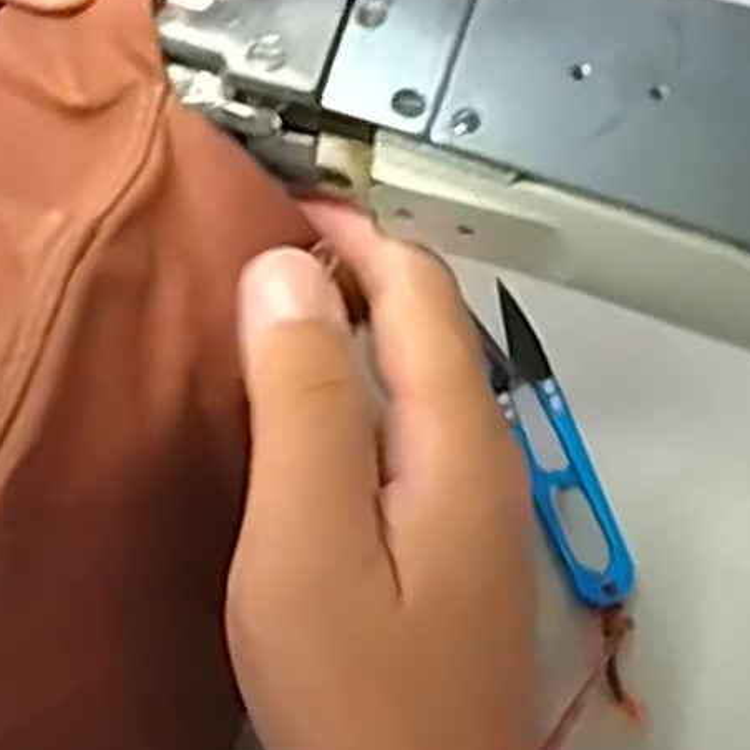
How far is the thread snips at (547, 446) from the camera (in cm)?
34.0
